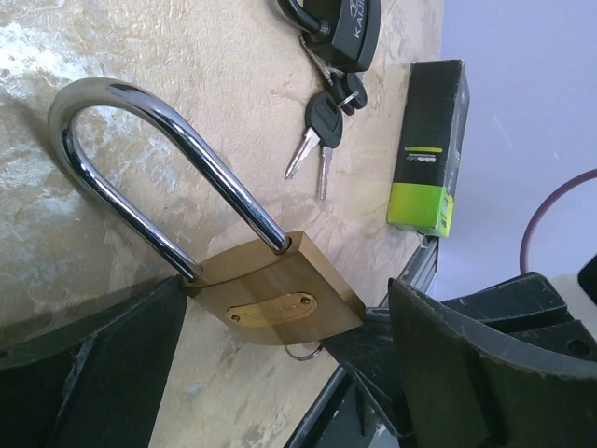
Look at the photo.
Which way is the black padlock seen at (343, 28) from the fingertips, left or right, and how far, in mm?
Right: 31 mm

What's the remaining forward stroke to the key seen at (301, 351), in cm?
2.7 cm

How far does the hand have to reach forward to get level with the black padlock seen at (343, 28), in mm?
134 mm

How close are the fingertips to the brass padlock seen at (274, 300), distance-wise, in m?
0.020 m

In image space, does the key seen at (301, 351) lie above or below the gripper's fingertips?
Below

